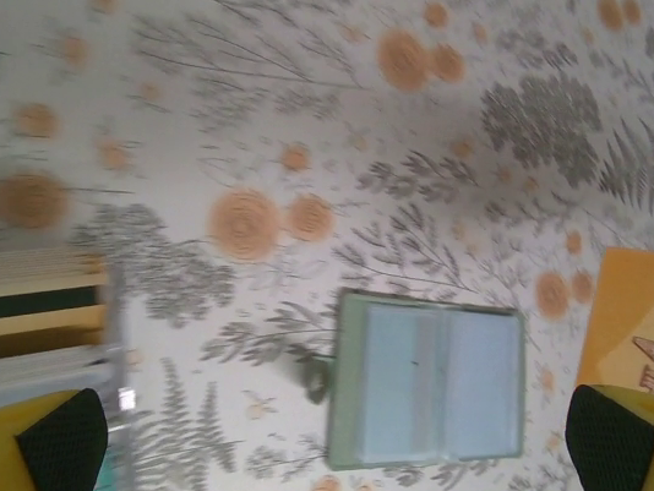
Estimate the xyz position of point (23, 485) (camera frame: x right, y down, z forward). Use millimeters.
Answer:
(-46, 36, 72)

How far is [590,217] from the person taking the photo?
0.421m

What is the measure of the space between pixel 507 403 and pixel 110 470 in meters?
0.261

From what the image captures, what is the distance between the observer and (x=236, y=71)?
0.283 metres

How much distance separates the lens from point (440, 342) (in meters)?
0.312

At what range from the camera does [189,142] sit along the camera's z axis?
0.265 m

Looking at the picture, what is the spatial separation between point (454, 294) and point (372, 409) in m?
0.103

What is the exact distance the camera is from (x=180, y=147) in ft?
0.861

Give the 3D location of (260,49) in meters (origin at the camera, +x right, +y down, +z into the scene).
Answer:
(-0.041, -0.121, 0.291)

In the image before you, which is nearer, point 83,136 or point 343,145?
point 83,136

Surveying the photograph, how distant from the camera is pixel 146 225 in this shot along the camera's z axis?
25.0 cm

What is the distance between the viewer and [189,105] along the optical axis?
0.267m

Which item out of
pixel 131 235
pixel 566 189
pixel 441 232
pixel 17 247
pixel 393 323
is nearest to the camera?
pixel 17 247

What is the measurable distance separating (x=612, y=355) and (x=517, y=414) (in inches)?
7.01

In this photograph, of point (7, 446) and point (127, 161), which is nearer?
point (7, 446)

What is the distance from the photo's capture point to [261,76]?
0.289m

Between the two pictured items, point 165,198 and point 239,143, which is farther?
point 239,143

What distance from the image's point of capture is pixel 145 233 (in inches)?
9.81

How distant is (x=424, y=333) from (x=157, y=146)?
0.650 feet

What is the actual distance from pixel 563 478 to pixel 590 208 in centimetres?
22.5

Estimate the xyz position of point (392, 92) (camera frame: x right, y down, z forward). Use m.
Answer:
(0.046, -0.108, 0.334)

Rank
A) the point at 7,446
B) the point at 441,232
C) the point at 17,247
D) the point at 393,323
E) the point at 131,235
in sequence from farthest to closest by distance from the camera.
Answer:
1. the point at 441,232
2. the point at 393,323
3. the point at 131,235
4. the point at 17,247
5. the point at 7,446

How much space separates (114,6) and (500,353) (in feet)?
1.063
